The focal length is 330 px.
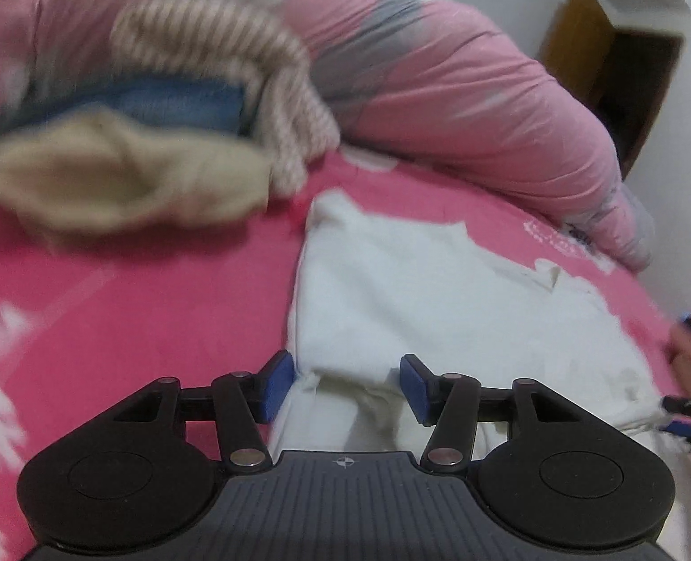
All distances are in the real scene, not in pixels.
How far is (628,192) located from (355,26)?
972 mm

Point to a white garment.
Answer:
(416, 301)

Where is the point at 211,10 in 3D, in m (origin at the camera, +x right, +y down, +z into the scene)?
(-0.096, -0.194, 0.167)

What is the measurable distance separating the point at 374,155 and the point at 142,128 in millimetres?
381

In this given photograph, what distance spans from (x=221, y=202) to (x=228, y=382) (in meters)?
0.139

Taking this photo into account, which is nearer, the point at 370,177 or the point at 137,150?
the point at 137,150

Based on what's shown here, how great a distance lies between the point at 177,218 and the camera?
0.618 ft

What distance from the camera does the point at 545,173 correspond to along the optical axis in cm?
50.9

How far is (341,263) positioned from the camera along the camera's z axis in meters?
0.208

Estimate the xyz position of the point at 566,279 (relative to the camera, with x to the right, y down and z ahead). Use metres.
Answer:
(0.323, -0.003, 0.416)

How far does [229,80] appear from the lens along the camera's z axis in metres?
0.210

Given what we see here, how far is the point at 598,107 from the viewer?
5.614ft

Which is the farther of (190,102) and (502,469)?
(190,102)

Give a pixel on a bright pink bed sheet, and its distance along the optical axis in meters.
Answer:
(144, 310), 0.165 meters

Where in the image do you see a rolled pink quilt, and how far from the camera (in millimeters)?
(479, 100), 409 millimeters

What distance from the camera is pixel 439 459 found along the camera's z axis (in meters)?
0.060

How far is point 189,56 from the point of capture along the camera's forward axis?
187 millimetres

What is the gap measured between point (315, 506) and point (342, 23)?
453 millimetres

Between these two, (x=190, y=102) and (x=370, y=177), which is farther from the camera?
(x=370, y=177)

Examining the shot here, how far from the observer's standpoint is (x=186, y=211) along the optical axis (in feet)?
0.609
